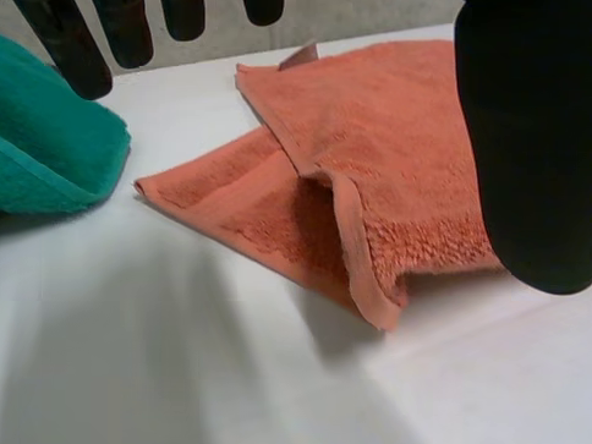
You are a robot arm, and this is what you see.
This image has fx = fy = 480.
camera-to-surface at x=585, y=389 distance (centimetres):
16.9
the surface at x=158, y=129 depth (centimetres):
40.4
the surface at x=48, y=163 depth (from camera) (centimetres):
27.4
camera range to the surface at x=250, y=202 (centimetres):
27.4
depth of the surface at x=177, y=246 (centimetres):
24.7
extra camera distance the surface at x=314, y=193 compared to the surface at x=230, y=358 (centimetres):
8.7
